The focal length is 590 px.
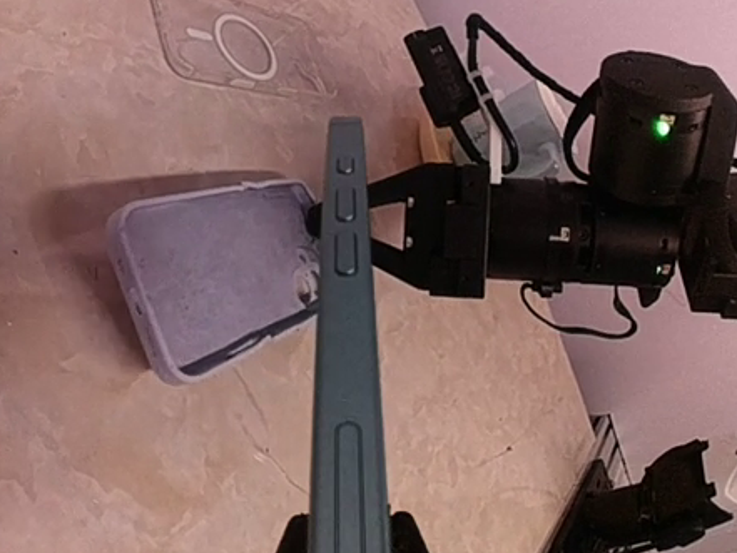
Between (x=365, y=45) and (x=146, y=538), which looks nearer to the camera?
(x=146, y=538)

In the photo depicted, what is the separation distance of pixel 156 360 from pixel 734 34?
71.5cm

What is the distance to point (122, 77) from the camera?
273 mm

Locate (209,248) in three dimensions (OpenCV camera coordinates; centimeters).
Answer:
(-7.4, -1.3, 26.7)

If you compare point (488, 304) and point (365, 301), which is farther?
point (488, 304)

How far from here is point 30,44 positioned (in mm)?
231

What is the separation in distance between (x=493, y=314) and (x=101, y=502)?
40.8 cm

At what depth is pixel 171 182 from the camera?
0.28 metres

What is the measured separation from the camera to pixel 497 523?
0.42m

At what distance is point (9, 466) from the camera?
0.17 meters

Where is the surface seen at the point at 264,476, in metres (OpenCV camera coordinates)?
(-0.047, 0.094, 0.263)

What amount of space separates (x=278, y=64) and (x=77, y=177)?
0.20 m

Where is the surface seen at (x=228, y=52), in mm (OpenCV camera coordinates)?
(-89, -142, 351)

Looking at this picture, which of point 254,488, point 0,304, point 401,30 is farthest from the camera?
point 401,30

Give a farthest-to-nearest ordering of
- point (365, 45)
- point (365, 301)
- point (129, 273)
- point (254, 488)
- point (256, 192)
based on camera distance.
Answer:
point (365, 45)
point (256, 192)
point (254, 488)
point (129, 273)
point (365, 301)

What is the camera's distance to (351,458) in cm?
6.3

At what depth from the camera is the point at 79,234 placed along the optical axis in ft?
0.74

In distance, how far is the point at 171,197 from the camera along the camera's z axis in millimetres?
255

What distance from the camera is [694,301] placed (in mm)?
275

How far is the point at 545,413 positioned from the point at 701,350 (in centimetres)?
26.8

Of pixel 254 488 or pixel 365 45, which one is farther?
pixel 365 45

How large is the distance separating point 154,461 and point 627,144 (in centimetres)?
25.3

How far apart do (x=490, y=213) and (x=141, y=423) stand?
187mm
